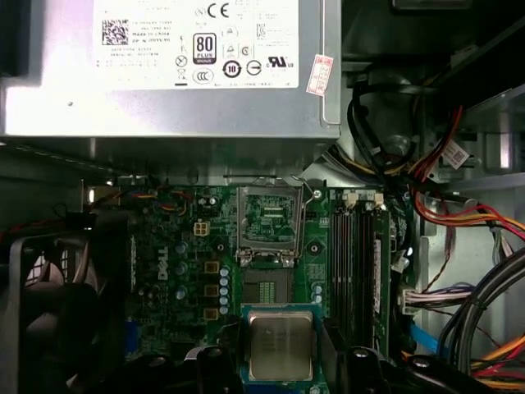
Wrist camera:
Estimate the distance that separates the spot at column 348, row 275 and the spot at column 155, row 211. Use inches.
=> 6.4 inches
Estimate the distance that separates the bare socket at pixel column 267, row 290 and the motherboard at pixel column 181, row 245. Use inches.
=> 3.0 inches
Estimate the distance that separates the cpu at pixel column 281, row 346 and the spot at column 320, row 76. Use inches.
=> 4.7 inches
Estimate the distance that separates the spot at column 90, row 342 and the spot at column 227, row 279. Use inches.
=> 4.3 inches
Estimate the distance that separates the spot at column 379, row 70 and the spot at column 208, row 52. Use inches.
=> 7.9 inches
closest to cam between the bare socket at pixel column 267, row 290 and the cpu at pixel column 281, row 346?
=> the cpu
